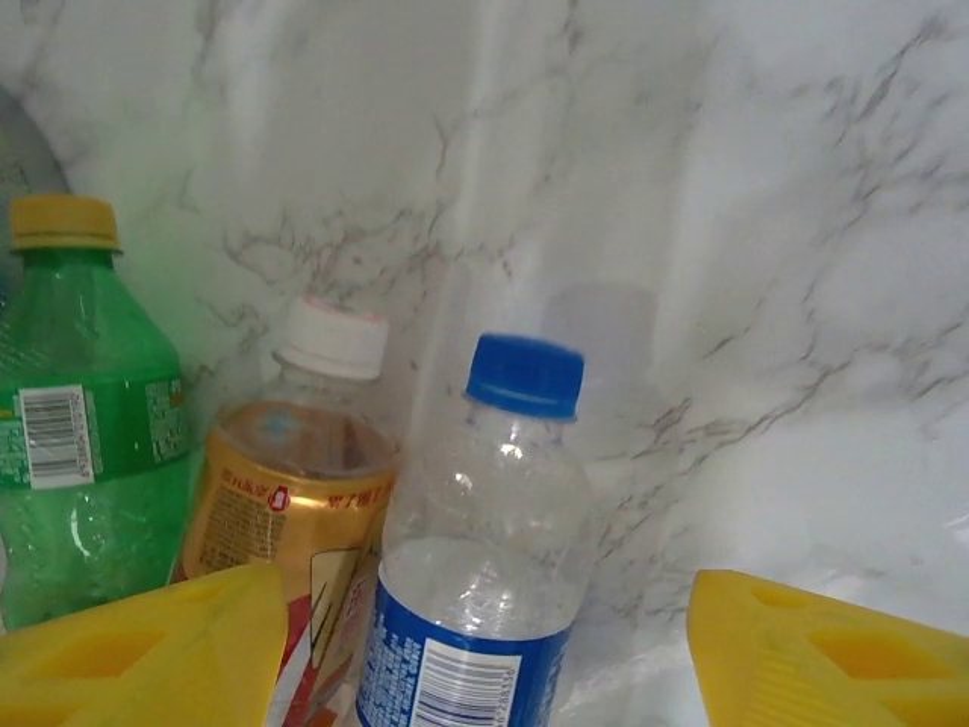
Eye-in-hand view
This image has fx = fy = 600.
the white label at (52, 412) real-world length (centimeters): 3
